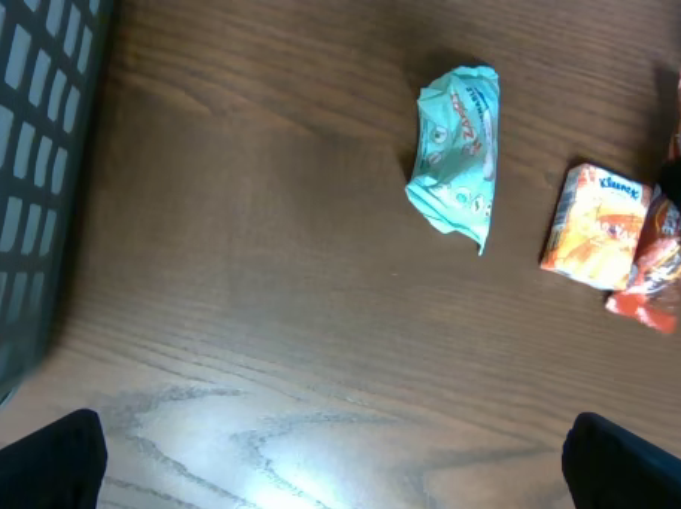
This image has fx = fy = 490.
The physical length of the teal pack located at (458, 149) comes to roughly 10.8 centimeters.
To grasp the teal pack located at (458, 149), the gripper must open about 5.1 centimeters.
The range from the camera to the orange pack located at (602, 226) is 31.7 centimeters.
